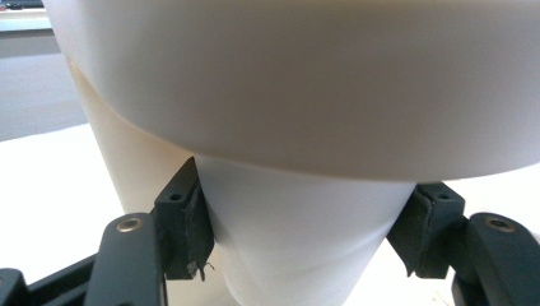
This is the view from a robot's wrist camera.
Prompt: Which is more close to camera, pixel (142, 240) or pixel (36, 176)?
Response: pixel (142, 240)

Prompt: Which is more close to camera, pixel (19, 253) or pixel (502, 181)?
Response: pixel (19, 253)

Prompt: Which is more close to camera, pixel (397, 245) or pixel (112, 207)?
Response: pixel (397, 245)

Prompt: Please tell me the depth of pixel (23, 240) as seen from the camera. Give it in centimetres. Number only.
Response: 24

Prompt: Estimate the true distance between pixel (23, 240) and pixel (397, 245). Give it in centimetres. Number only.
Response: 31

